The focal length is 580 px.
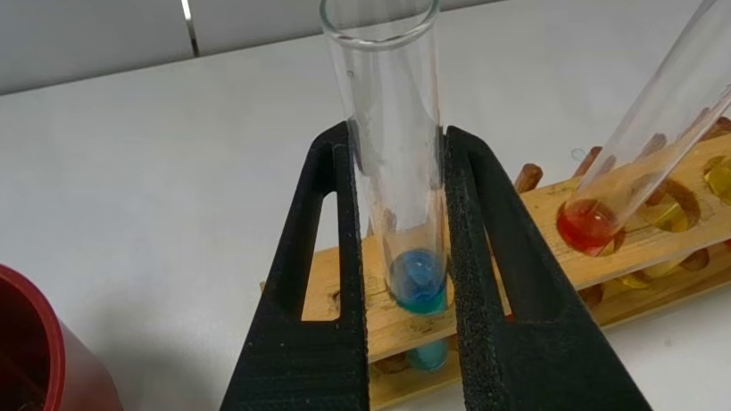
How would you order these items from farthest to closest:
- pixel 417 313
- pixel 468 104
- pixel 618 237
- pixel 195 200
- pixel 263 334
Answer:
pixel 468 104 → pixel 195 200 → pixel 618 237 → pixel 417 313 → pixel 263 334

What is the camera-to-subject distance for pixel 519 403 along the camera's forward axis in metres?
0.071

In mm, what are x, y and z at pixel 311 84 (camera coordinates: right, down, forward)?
(-32, -71, 333)

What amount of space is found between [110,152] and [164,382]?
12.8cm

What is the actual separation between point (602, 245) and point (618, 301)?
0.084 meters

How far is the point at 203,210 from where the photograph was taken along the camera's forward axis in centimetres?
28.5

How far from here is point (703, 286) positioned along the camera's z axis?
26.7 centimetres

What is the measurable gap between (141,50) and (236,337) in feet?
0.589

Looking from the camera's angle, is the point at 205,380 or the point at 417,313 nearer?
the point at 417,313

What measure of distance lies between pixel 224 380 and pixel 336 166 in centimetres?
15.7

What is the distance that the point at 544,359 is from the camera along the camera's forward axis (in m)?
0.076

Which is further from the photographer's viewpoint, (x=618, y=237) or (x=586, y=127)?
(x=586, y=127)

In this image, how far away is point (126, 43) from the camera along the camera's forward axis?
31.6cm

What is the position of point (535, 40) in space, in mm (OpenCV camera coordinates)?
(109, -106, 364)

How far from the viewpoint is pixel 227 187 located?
0.959ft

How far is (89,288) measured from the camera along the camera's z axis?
0.259m

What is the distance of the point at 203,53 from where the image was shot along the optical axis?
0.341 meters

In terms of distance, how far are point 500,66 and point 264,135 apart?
15.0 cm

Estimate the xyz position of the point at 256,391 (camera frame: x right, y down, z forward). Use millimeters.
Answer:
(-14, 24, 75)

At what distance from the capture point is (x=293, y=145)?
1.012ft

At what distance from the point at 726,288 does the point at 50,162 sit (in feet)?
1.130

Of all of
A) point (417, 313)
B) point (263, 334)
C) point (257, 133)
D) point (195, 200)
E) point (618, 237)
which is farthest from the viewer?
point (257, 133)

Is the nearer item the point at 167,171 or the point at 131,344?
the point at 131,344
